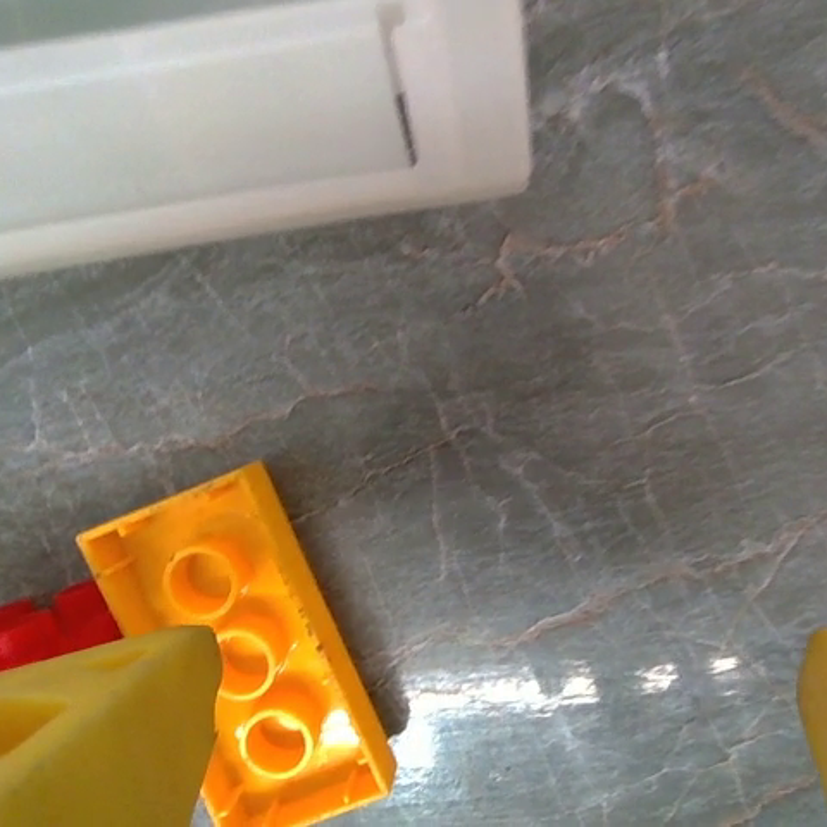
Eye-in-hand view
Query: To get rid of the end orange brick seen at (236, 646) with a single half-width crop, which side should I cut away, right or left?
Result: left
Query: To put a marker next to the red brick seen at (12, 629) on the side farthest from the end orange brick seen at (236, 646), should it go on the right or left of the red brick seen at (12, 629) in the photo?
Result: left
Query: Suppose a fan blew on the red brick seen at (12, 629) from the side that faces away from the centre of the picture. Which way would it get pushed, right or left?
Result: right
